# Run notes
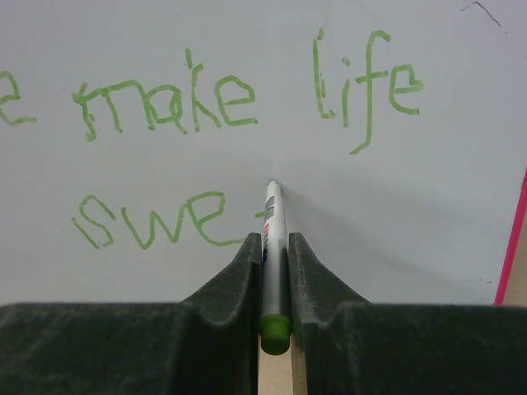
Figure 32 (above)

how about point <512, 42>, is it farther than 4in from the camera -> yep
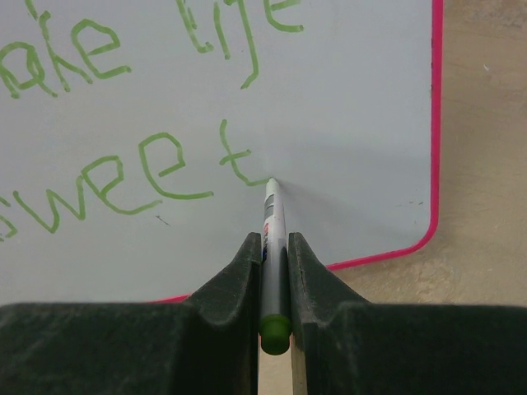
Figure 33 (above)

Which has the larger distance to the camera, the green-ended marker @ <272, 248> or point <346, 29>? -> point <346, 29>
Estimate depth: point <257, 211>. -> 9.1in
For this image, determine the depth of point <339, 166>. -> 8.6in
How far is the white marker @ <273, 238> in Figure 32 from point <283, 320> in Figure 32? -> 2.0in
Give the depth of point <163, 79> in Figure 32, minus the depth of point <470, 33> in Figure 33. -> -6.3in
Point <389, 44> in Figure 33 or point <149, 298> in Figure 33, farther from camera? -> point <149, 298> in Figure 33
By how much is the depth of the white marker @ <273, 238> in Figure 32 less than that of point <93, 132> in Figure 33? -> 2.3in
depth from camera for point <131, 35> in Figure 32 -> 7.8in
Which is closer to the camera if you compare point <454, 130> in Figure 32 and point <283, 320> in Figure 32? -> point <283, 320> in Figure 32
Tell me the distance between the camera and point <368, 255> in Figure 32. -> 9.3in
